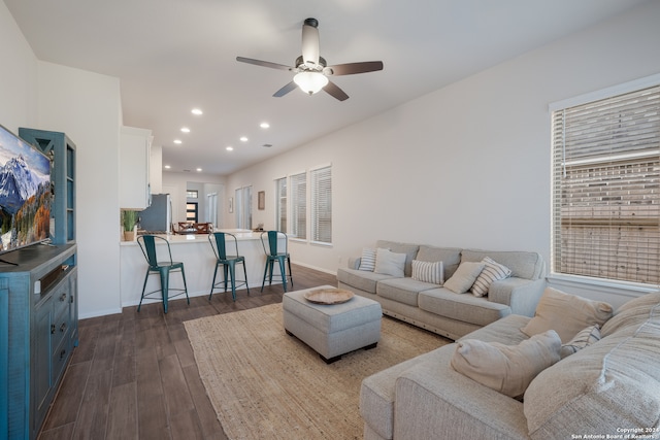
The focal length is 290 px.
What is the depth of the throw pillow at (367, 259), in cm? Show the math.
Opposite edges: (367, 247), (367, 271)
Actual span ≈ 34.5 cm
Span in pixels = 271 − 247 = 24 px
Depth = focal length × actual span / span in pixels = 290 × 34.5 / 24 = 416.9 cm
